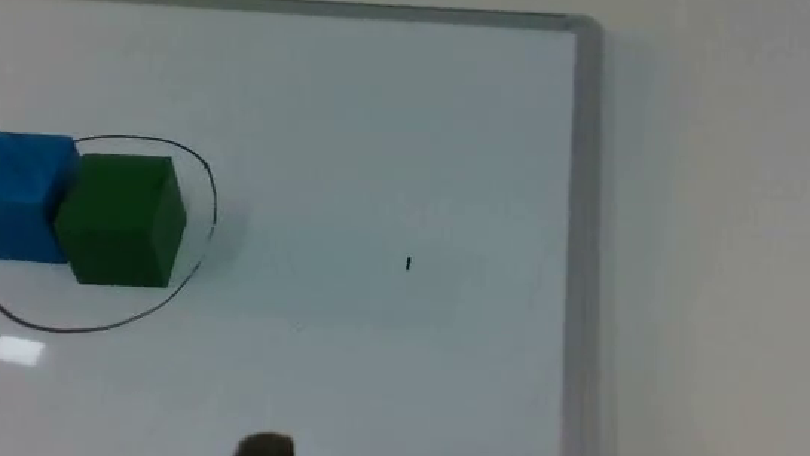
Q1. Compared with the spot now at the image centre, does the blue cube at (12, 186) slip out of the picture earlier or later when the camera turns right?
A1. earlier

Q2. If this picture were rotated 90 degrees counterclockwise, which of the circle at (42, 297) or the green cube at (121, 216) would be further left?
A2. the green cube

